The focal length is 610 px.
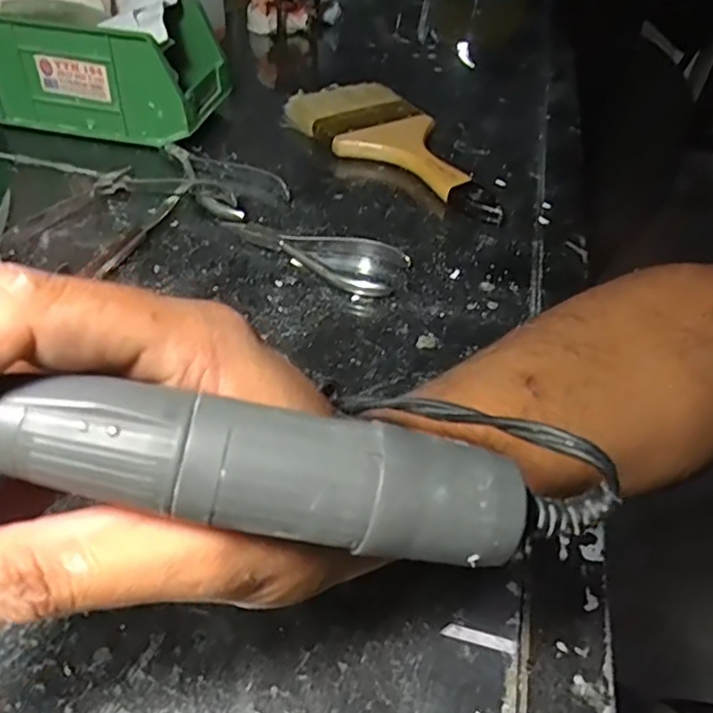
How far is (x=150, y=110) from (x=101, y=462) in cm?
42.1

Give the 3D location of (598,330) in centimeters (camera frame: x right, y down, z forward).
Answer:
(10.0, -1.1, 25.3)

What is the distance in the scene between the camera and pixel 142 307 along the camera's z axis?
125 mm

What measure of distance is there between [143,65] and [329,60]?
1.237 feet

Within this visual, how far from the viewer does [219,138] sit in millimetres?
546

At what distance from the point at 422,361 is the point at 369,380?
3.3cm

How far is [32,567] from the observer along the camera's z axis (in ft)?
0.399

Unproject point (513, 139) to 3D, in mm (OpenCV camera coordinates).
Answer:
(141, -195, 543)

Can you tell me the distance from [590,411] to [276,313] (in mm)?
184

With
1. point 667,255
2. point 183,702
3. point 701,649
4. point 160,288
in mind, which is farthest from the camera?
point 667,255

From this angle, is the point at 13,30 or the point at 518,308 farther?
the point at 13,30

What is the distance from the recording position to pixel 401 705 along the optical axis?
0.210 metres

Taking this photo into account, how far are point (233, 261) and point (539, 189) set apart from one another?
250 millimetres

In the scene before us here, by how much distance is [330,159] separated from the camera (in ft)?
1.637

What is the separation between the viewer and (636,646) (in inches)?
39.00

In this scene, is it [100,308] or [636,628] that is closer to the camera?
[100,308]

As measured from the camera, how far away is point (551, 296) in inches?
15.05

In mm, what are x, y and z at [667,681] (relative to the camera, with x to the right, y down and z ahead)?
(474, 495, 960)

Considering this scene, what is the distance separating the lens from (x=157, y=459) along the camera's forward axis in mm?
116

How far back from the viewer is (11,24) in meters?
0.435

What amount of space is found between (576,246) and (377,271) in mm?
144

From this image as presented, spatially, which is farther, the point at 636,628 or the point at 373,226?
the point at 636,628

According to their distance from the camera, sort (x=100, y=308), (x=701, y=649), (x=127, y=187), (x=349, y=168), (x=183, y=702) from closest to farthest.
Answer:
(x=100, y=308), (x=183, y=702), (x=127, y=187), (x=349, y=168), (x=701, y=649)
